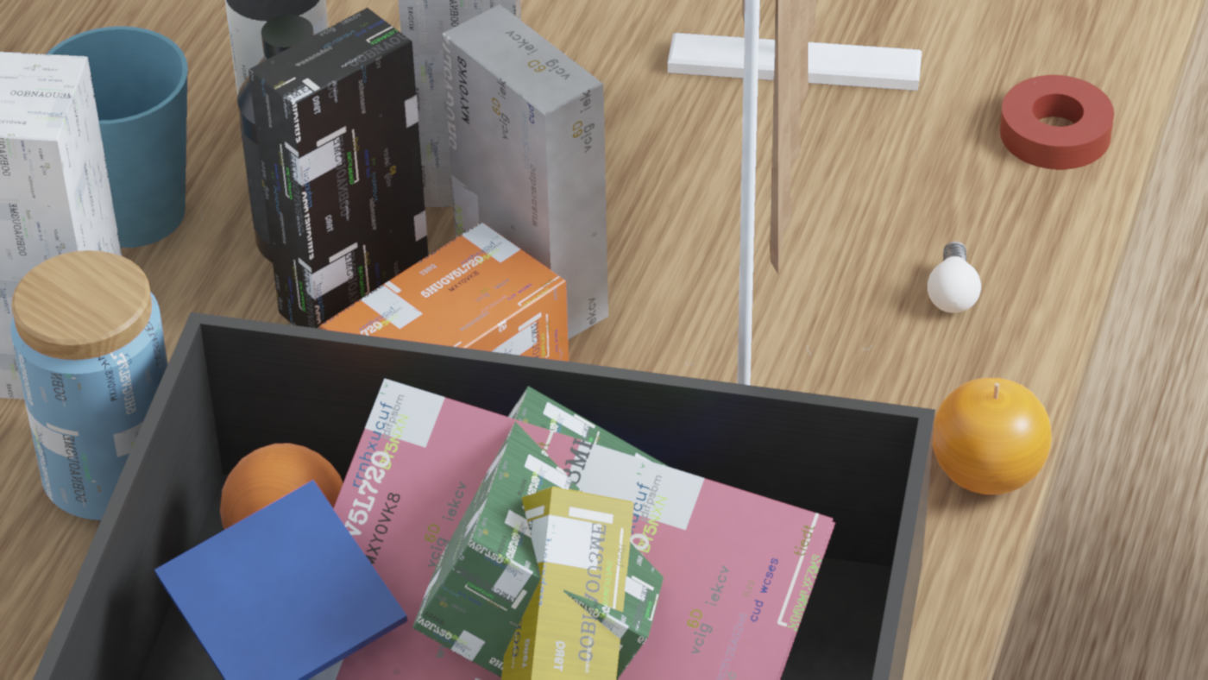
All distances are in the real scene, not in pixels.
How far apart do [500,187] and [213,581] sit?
334 mm

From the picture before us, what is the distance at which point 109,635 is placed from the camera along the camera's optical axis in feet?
5.052

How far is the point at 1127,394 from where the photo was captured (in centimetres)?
262.6

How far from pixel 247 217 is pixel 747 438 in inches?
16.30

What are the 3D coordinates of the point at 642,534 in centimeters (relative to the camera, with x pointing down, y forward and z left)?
(9.7, 151.9, -1.9)

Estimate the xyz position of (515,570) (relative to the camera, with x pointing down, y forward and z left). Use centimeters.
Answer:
(11.0, 145.7, 4.2)

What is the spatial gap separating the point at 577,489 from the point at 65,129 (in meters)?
0.346

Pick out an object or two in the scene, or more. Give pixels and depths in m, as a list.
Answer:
- box [340, 166]: 1.708 m
- bulb [953, 280]: 1.777 m

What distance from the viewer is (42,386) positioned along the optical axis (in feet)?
5.306

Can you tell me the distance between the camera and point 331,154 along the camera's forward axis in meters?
1.698

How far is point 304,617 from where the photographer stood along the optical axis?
4.934 ft

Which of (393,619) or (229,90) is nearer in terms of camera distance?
(393,619)

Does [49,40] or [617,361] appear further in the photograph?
[49,40]

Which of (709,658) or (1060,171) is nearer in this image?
(709,658)

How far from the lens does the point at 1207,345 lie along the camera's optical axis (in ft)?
8.753

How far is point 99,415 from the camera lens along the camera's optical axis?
1626 millimetres

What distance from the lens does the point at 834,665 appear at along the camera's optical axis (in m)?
1.604

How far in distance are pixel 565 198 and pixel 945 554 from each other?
289 millimetres
